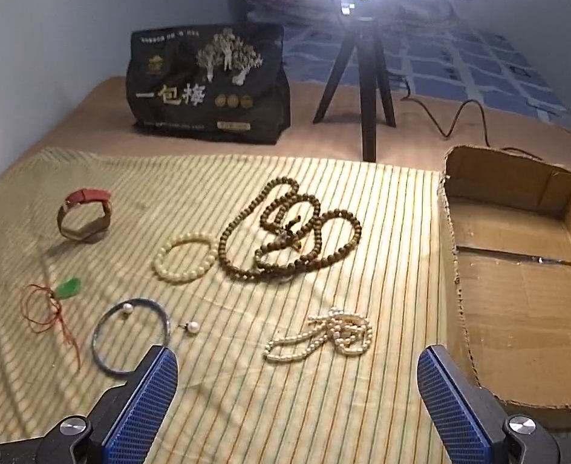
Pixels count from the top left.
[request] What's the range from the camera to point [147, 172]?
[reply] Looks like 434 millimeters.
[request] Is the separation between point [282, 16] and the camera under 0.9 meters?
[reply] nope
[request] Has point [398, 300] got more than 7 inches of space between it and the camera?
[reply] yep
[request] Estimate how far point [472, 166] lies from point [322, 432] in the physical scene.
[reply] About 287 millimeters, straight-line.
